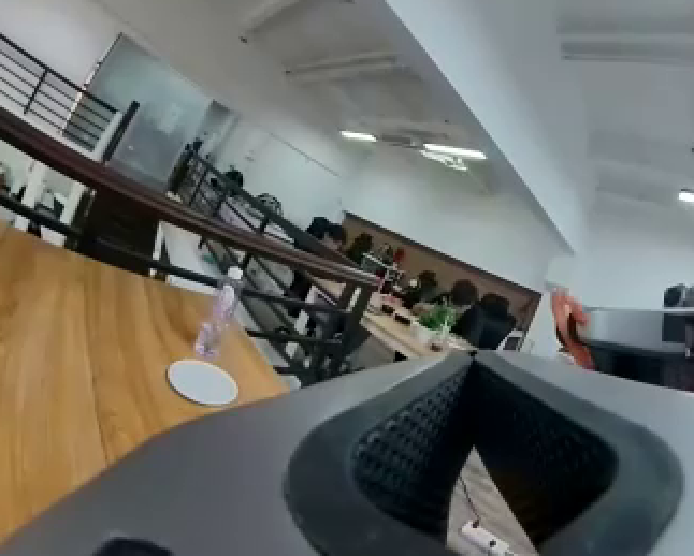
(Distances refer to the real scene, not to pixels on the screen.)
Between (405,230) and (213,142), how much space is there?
147.38 inches

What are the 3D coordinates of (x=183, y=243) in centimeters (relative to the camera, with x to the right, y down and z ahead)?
(-178.6, -31.0, 367.7)

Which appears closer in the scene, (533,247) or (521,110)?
(521,110)

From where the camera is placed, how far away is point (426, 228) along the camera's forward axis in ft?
16.548

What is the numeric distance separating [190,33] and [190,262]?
3.856 m

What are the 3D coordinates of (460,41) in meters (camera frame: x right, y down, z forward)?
(0.465, -1.108, 1.204)

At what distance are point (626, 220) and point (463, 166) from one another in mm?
2274

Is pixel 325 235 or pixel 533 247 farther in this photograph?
pixel 533 247

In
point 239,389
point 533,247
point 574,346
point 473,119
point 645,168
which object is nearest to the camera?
point 574,346

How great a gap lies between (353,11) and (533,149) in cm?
260.7

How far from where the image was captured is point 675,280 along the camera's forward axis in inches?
94.16

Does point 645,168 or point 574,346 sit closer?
point 574,346

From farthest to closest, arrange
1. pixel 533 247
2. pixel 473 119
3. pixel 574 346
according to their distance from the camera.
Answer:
1. pixel 533 247
2. pixel 473 119
3. pixel 574 346

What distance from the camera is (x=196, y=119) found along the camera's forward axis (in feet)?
18.730

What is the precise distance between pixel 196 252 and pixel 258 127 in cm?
324.8

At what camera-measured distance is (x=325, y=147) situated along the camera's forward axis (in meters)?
6.157

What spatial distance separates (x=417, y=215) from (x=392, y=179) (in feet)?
3.321

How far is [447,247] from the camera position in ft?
15.499

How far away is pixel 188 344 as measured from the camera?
30.68 inches

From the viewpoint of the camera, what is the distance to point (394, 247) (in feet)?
18.013

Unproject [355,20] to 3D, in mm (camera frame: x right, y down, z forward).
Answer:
(-114, -2818, 3015)

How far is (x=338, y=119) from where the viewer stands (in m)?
5.855

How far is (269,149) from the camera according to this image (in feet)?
18.557
